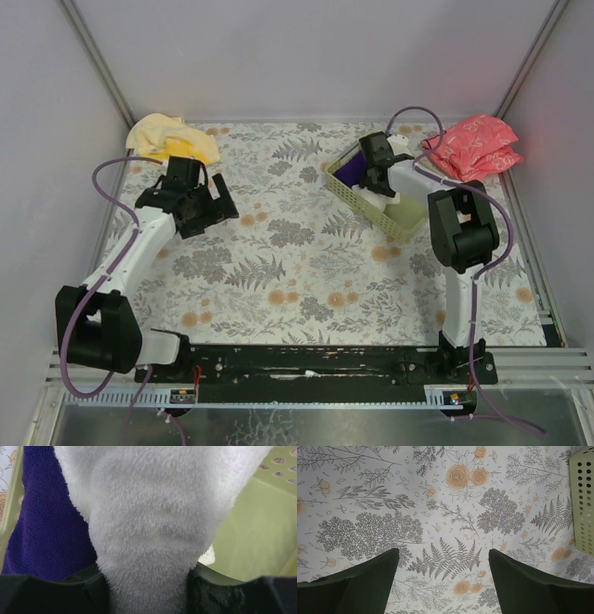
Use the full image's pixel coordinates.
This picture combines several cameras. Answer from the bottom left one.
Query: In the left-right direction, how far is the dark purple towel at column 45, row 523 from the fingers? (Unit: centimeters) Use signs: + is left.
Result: +8.4
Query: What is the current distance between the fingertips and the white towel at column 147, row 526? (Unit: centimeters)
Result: 7.4
